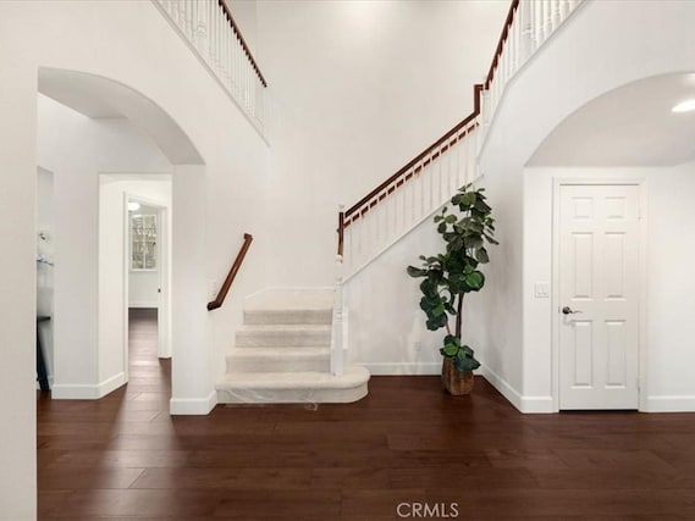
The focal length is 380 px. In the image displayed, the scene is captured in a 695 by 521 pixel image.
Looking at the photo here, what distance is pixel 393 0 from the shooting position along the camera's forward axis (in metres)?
5.97

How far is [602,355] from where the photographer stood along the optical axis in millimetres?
3572

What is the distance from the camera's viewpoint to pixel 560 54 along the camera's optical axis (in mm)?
2874

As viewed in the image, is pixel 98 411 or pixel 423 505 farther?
pixel 98 411

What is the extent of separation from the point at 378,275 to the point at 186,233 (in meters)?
2.27

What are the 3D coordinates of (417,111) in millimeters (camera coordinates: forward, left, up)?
(6003, -1101, 2350)

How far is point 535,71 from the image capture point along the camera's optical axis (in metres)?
3.26

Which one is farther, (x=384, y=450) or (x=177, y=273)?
(x=177, y=273)

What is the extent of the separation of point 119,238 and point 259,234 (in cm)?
176

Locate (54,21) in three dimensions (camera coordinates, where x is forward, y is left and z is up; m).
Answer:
(1.87, 1.42, 1.16)

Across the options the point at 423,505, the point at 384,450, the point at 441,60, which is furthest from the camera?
the point at 441,60

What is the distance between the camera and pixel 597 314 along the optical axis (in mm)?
3569

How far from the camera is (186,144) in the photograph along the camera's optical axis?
10.7 feet

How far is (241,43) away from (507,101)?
3167mm

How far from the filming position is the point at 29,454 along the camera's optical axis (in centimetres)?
173

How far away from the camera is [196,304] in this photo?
3.48 metres

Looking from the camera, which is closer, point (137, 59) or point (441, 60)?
point (137, 59)

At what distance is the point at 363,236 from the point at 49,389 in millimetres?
3896

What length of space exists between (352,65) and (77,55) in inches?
186

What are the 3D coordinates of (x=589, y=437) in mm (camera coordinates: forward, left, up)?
(3013, -1928, -1410)

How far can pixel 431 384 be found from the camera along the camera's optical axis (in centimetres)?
429

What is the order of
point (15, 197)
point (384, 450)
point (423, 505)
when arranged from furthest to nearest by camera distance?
point (384, 450) → point (423, 505) → point (15, 197)

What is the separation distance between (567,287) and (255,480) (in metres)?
3.12
